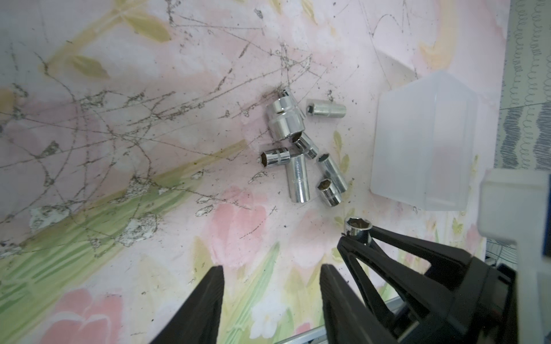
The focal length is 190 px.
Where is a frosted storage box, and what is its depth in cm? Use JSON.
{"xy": [427, 112], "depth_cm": 20.7}
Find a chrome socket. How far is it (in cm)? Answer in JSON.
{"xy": [328, 190], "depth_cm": 21.4}
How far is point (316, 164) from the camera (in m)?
0.226
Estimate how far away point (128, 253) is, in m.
0.146
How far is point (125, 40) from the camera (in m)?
0.139
